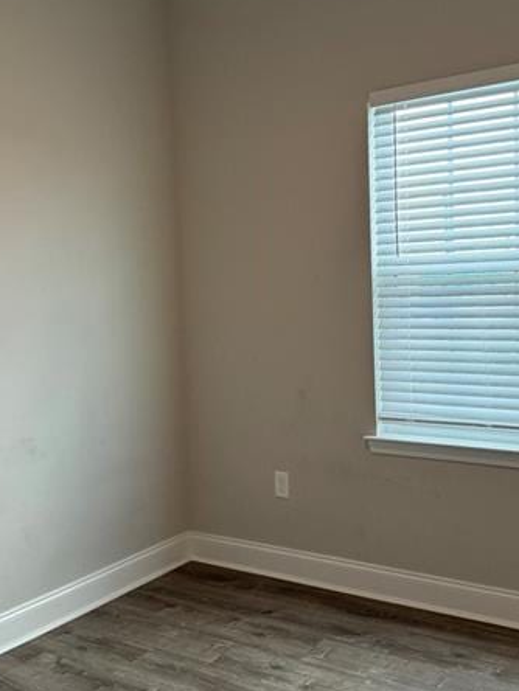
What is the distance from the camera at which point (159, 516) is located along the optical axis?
393 centimetres

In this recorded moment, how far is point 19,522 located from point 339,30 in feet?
7.68

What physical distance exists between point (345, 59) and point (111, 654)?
8.14 feet

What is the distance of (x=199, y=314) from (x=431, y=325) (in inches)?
45.1

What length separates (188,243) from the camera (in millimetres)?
3982

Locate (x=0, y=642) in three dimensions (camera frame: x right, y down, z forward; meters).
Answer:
(-0.96, 1.10, 3.14)

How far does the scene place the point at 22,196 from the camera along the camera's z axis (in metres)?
3.21

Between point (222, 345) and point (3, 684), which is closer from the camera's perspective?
point (3, 684)

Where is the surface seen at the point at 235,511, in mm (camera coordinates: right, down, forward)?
(-114, 770, 3951)

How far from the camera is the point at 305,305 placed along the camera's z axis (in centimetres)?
364

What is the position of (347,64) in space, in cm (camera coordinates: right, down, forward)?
(36, -114, 343)

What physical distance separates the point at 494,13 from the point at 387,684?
2.37 meters

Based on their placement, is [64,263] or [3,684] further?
[64,263]

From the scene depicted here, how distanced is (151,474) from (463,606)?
1457mm

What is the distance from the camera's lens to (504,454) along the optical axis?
317 centimetres

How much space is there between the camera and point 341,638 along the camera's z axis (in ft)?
10.4

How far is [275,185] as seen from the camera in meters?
3.67

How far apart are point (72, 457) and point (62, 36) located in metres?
1.72

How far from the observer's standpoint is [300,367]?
12.1ft

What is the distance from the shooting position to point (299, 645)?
312 cm

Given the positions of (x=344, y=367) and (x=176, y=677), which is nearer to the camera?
(x=176, y=677)
